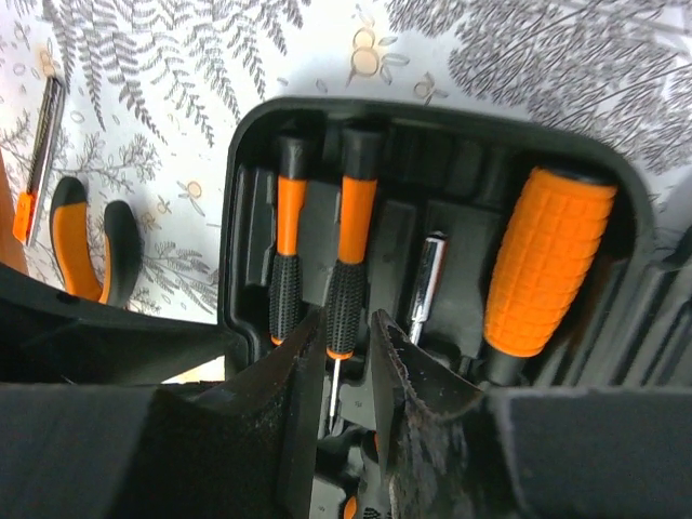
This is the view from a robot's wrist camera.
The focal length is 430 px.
Q1. Suppose the picture is rotated 360 degrees. Which side of the gripper would the fat orange handle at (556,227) then be on, left or right?
A1. right

Q2. If each half of the frame held a separate inventory, which half's inventory, right or left, would be missing the fat orange handle?
A2. left

